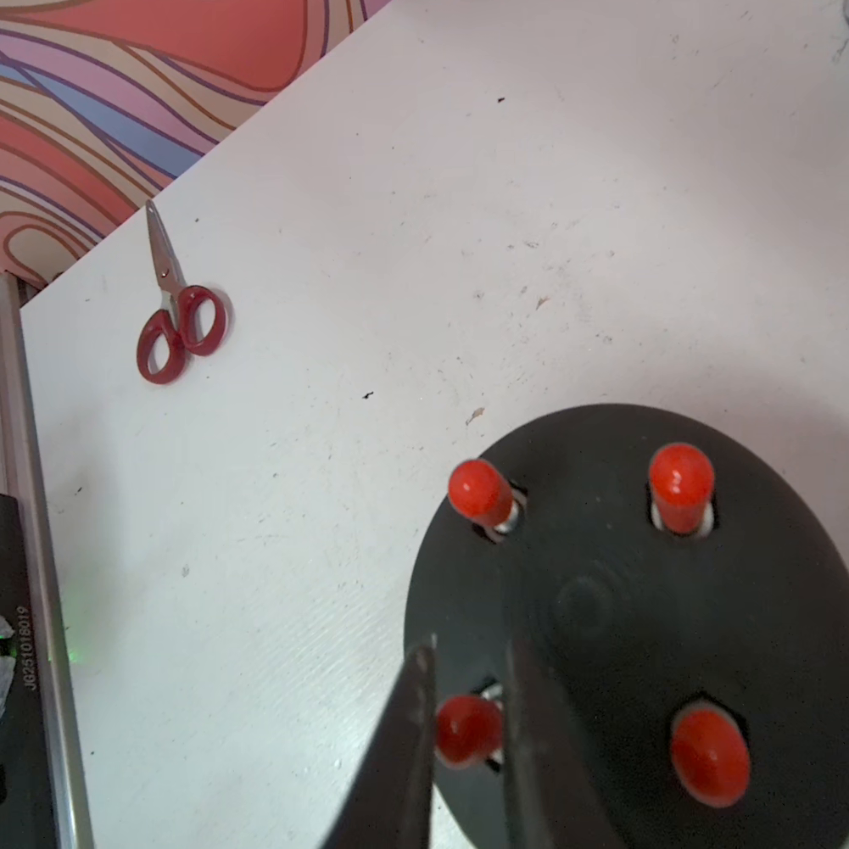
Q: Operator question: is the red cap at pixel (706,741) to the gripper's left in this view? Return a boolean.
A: false
